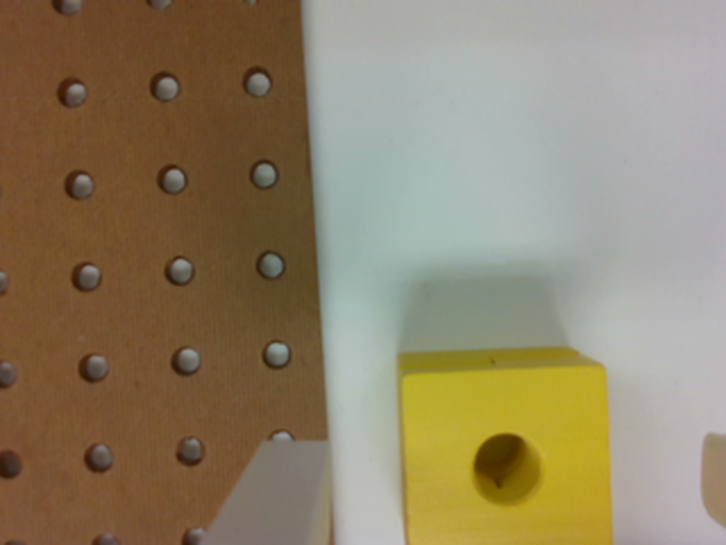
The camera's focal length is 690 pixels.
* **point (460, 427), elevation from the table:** 2.9 cm
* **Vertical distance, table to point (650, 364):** 0.0 cm
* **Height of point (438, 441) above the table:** 2.9 cm
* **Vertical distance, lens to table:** 19.7 cm
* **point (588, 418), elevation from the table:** 3.0 cm
